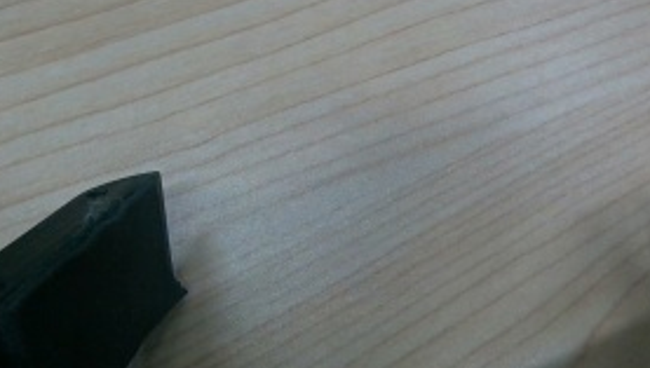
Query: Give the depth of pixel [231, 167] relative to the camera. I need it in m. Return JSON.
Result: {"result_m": 0.110}
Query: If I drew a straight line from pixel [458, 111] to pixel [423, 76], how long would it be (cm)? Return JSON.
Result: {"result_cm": 1.2}
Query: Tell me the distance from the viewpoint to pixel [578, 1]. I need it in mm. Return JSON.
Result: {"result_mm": 122}
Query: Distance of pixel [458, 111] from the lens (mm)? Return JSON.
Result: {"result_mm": 111}
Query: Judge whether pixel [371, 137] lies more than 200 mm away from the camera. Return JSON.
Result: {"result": false}
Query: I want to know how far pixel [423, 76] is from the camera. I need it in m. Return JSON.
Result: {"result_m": 0.116}
